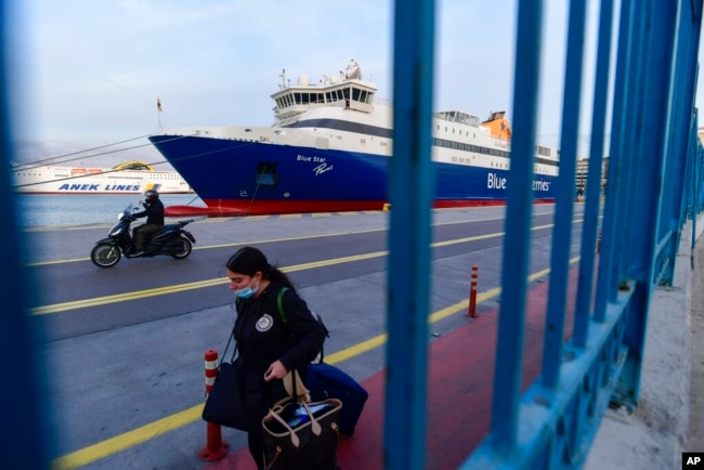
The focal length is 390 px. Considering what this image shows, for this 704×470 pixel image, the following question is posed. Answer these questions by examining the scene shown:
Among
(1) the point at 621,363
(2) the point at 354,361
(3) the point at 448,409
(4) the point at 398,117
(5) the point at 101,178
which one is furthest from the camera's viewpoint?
(5) the point at 101,178

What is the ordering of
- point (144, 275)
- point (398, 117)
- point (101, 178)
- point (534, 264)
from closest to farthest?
point (398, 117)
point (144, 275)
point (534, 264)
point (101, 178)

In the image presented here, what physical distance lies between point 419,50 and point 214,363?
2.56 m

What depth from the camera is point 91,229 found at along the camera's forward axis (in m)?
11.4

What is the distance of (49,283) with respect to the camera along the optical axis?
6.25 meters

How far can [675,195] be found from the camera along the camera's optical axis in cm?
505

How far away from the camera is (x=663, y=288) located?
509cm

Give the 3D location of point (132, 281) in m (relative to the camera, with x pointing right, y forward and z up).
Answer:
(-3.56, 6.31, -0.75)

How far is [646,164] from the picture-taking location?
8.32 ft

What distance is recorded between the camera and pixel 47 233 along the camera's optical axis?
9.91 m

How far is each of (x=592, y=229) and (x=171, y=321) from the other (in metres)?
4.61

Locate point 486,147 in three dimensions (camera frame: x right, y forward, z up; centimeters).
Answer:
(1037, 2988, 670)

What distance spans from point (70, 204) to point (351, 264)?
42294mm

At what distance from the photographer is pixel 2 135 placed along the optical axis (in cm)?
36

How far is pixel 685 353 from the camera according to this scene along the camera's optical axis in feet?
11.4

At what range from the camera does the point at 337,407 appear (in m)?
2.13

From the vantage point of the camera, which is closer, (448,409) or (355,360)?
(448,409)

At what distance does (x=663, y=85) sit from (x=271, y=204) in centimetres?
1677

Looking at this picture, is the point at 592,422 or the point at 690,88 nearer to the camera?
the point at 592,422

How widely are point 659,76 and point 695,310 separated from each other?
5.19 m

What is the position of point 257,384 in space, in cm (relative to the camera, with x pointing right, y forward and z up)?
(-55, 224, -86)

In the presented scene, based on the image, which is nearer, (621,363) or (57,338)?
(621,363)

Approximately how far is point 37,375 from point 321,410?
1.90m
